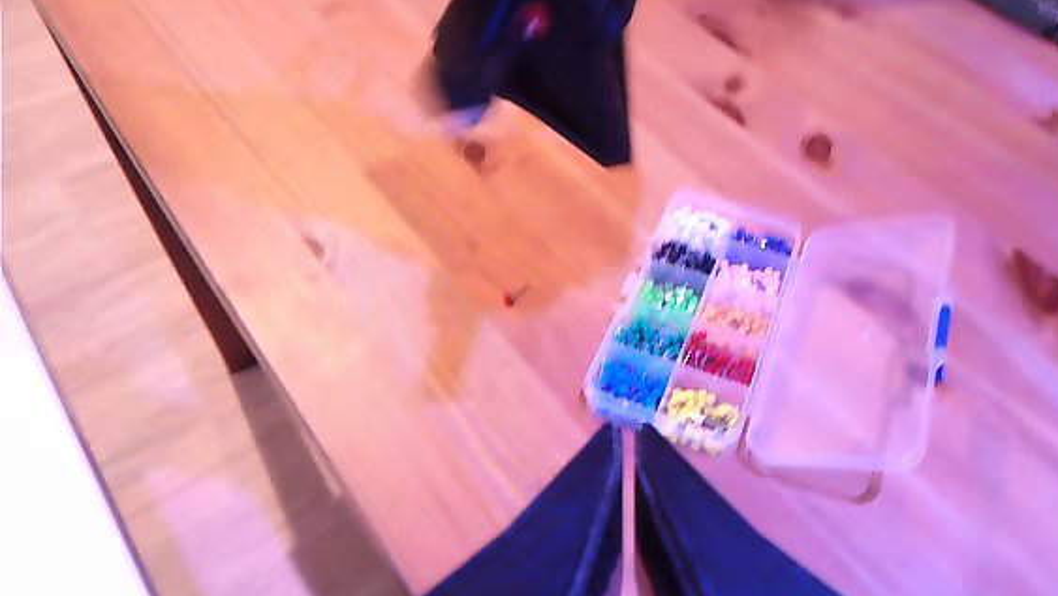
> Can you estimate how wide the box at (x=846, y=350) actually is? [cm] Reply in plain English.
Looks like 13.3 cm.
